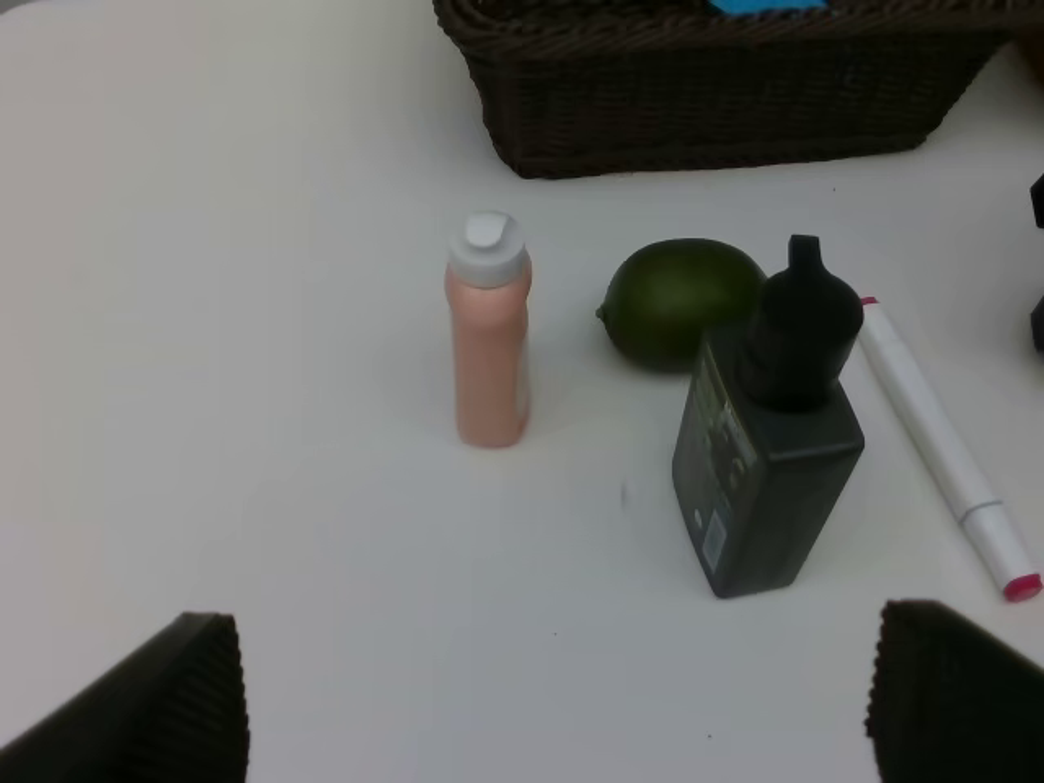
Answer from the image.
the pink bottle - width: 3 cm
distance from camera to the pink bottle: 38 cm
